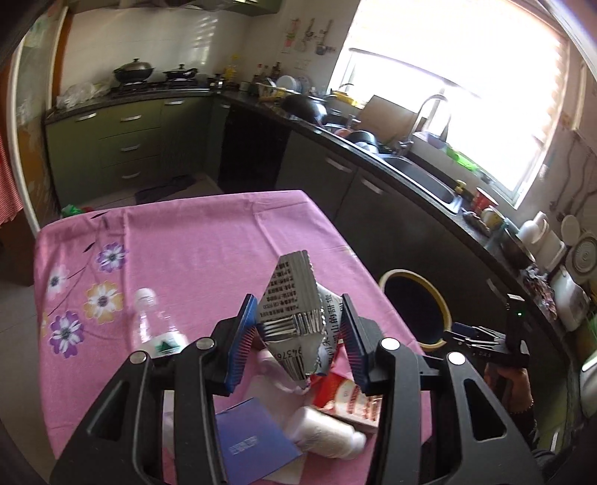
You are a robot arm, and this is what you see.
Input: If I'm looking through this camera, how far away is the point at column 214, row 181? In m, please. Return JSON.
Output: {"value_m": 1.678}
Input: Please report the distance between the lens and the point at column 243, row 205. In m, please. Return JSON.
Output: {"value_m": 0.465}
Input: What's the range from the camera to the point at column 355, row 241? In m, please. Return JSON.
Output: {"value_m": 0.953}
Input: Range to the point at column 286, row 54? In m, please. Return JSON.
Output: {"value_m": 1.406}
